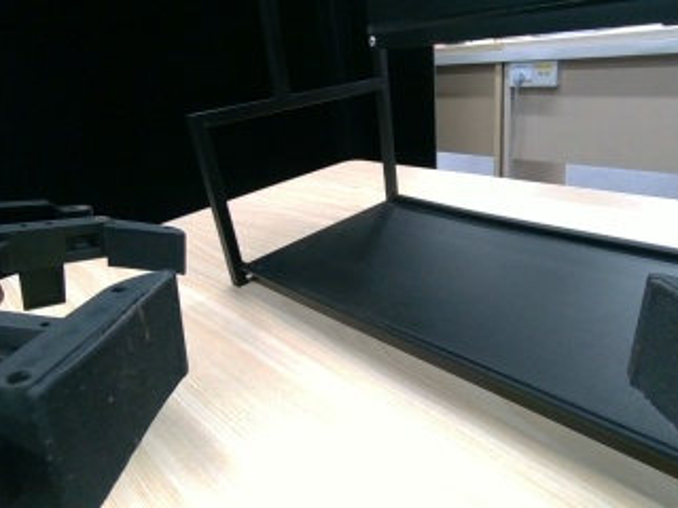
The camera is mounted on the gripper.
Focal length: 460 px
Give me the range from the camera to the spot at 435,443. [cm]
approximately 20.4 cm
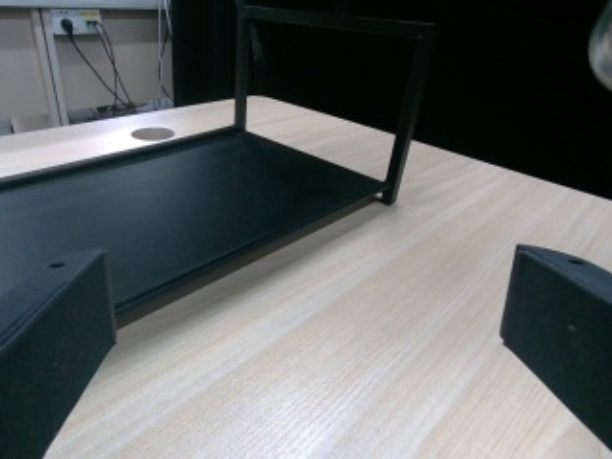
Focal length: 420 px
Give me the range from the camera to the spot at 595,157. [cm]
approximately 75.4 cm
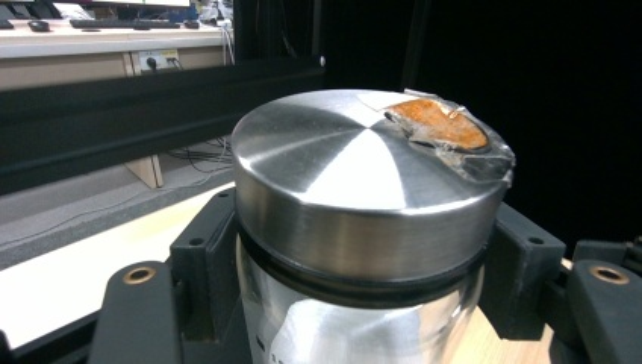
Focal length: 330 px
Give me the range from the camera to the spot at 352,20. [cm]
approximately 114.2 cm
